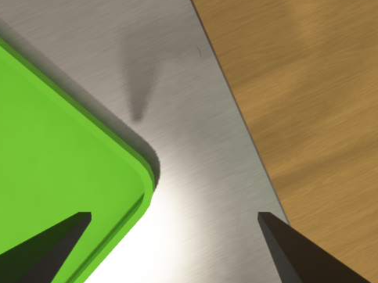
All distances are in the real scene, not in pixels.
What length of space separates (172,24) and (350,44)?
105.1cm

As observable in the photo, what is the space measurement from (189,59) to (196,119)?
4.3cm

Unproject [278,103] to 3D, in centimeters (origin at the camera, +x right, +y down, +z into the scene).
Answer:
(30.8, -13.0, 109.6)

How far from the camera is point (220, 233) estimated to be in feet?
0.804

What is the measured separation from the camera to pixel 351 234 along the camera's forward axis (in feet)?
3.835

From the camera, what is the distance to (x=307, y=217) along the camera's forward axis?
3.785 feet

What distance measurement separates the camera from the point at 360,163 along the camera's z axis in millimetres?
1135

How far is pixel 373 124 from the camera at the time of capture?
1.118 metres

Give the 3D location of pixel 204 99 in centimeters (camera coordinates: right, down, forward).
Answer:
(1.1, -3.0, 23.1)

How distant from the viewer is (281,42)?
1.069m

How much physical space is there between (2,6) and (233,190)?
0.668 feet

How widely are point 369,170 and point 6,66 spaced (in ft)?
3.957

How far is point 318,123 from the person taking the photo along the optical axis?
111.0cm

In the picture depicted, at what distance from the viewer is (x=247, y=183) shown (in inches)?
9.48
